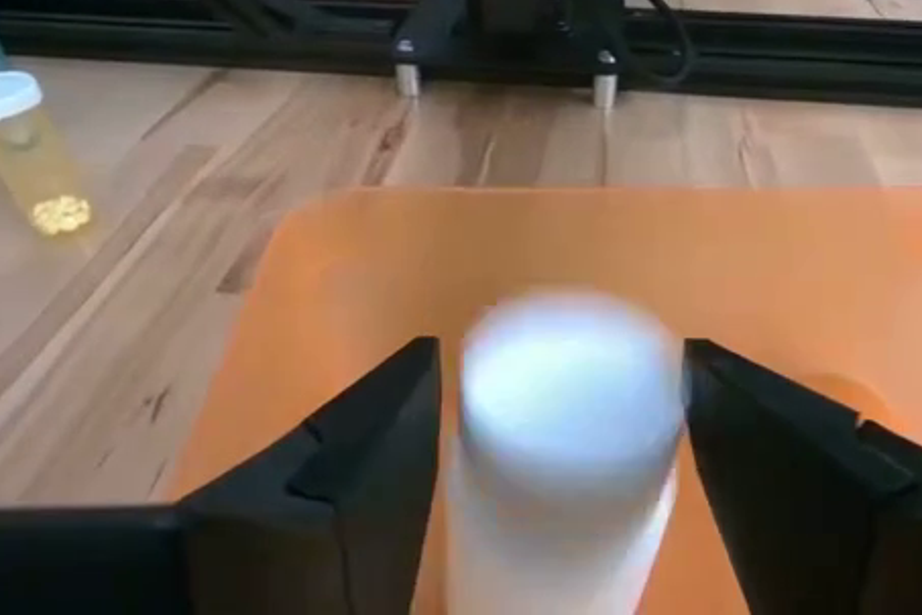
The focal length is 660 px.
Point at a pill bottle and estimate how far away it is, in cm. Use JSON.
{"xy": [562, 416], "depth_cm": 9.7}
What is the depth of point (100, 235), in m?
0.267
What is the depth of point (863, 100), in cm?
35.5
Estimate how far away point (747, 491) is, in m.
0.082
